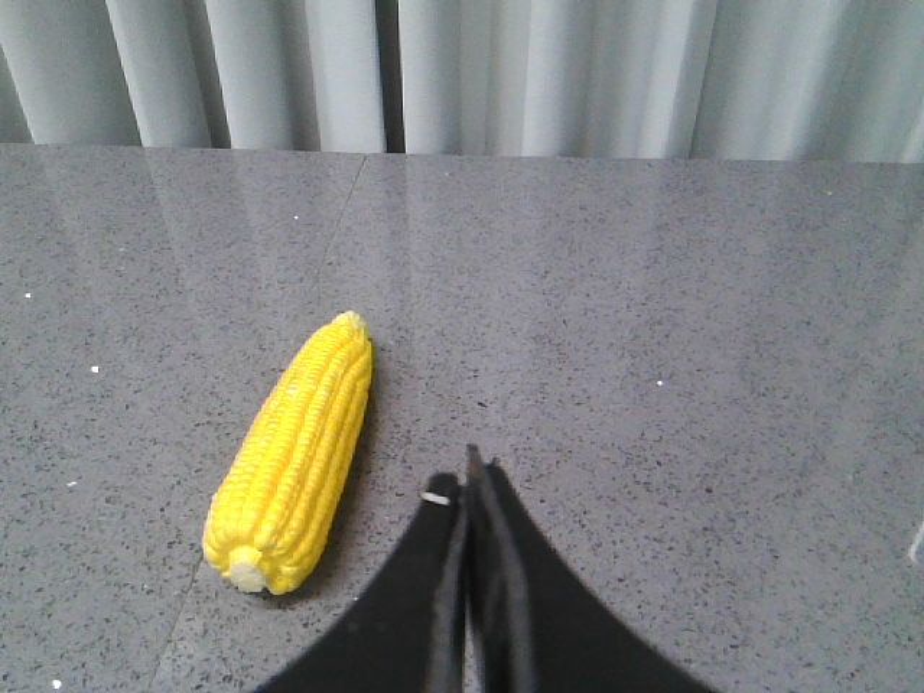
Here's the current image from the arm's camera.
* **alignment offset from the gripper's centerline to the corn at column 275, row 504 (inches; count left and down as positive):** [3.0, 3.8]
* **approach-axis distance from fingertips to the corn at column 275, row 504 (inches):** 5.7
